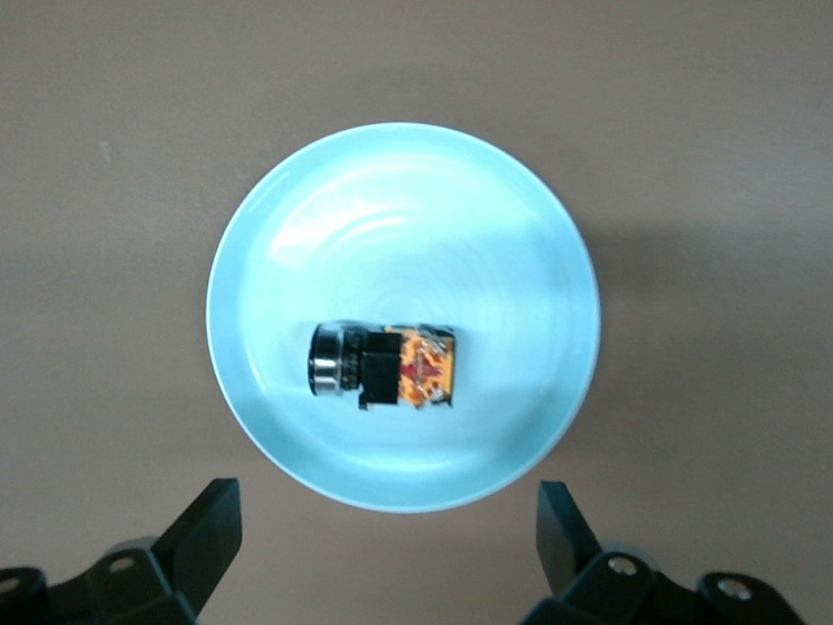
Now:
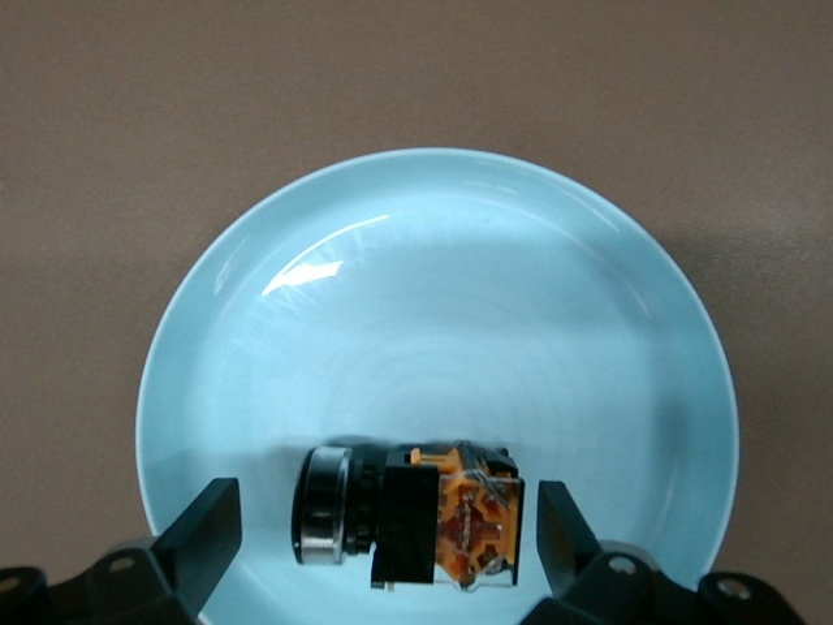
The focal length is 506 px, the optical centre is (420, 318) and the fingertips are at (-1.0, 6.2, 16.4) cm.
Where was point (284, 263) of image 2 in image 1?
[302, 202]
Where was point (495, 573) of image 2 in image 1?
[437, 400]
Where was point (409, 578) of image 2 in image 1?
[382, 400]
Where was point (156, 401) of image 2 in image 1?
[220, 295]
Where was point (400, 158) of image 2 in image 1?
[383, 130]
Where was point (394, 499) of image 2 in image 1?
[373, 351]
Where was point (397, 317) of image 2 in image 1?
[381, 241]
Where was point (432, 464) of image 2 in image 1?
[399, 331]
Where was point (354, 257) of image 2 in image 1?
[351, 199]
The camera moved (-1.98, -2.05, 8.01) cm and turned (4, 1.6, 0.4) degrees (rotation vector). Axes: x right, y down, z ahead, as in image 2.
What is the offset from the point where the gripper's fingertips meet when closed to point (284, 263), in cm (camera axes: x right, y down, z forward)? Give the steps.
Same point in image 1: (302, 202)
Lens distortion: small
Without the rotation = (302, 202) rotated by (-4, -1.6, -0.4) degrees = (288, 239)
Disparity in y = 239 - 263 = -24 px
Pixels from centre = 239 - 318 = -79 px
Depth = (focal length * move down - pixels from centre * move ahead) / disparity = (506 * (-2.05) - (-79) * 8.01) / (-24) = (-1037.3 - (-632.79)) / (-24) = -404.51 / (-24) = 16.9 cm
Right of the camera = (x - centre x) * depth / focal length = (284 - 420) * 16.9 / 506 = -4.5 cm
Down from the camera = (y - centre y) * depth / focal length = (263 - 318) * 16.9 / 506 = -1.8 cm
From the fingertips = (right, down, depth) - fingertips = (-4.5, -1.8, 16.9) - (-1.0, 6.2, 16.4) = (-3.5, -8.0, 0.5) cm
Between the fingers? no
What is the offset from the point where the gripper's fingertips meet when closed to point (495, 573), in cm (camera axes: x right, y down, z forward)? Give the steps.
Same point in image 1: (437, 400)
Lens distortion: small
Without the rotation = (437, 400) rotated by (-4, -1.6, -0.4) degrees = (424, 437)
Disparity in y = 437 - 573 = -136 px
Pixels from centre = 437 - 318 = 119 px
Depth = (focal length * move down - pixels from centre * move ahead) / disparity = (506 * (-2.05) - 119 * 8.01) / (-136) = (-1037.3 - 953.19) / (-136) = -1990.49 / (-136) = 14.6 cm
Right of the camera = (x - centre x) * depth / focal length = (495 - 420) * 14.6 / 506 = 2.2 cm
Down from the camera = (y - centre y) * depth / focal length = (573 - 318) * 14.6 / 506 = 7.4 cm
From the fingertips = (right, down, depth) - fingertips = (2.2, 7.4, 14.6) - (-1.0, 6.2, 16.4) = (3.2, 1.2, -1.8) cm
Between the fingers? maybe
